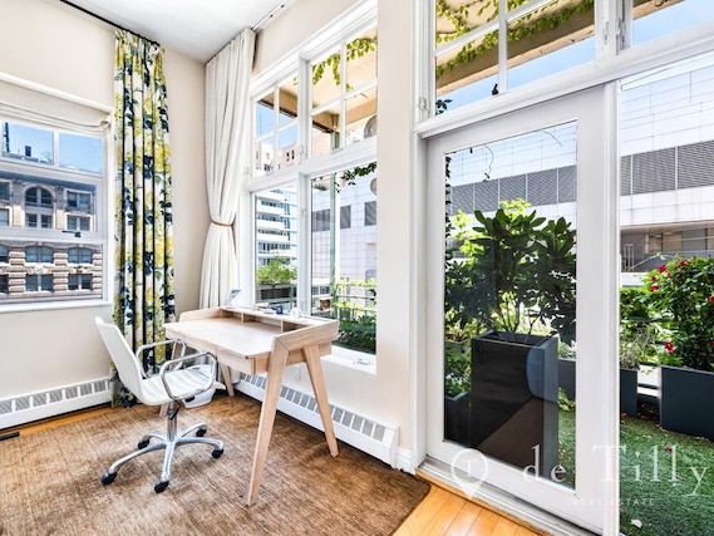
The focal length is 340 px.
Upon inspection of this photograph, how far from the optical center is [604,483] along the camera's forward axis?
139 cm

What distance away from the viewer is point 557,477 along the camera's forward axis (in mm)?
1562

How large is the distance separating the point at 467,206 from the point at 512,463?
1363 mm

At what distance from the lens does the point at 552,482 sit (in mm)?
1566

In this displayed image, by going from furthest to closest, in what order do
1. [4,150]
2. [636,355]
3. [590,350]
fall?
[4,150] > [636,355] > [590,350]

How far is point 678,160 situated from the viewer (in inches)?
54.9

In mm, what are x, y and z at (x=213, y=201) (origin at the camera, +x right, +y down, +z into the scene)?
(-1399, -651, 3310)

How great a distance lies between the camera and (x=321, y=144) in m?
2.68

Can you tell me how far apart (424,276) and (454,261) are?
0.20 metres

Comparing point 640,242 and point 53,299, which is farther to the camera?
point 53,299

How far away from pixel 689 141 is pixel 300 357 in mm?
2104

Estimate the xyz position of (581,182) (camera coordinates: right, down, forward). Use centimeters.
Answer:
(99, -37, 147)

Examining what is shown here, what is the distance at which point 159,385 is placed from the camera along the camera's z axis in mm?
2021

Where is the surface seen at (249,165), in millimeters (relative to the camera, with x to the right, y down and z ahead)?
(-1066, -1017, 3340)

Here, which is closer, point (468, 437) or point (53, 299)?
point (468, 437)

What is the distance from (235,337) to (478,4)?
239 centimetres

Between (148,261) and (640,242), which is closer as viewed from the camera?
(640,242)

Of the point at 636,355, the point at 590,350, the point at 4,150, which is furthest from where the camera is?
the point at 4,150

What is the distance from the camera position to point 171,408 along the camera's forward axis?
2.04 m

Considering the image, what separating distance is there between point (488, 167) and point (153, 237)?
2.80 meters

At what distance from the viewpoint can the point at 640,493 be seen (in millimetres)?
1537

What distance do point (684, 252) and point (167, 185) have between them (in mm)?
3600

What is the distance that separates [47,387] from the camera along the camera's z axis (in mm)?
2666
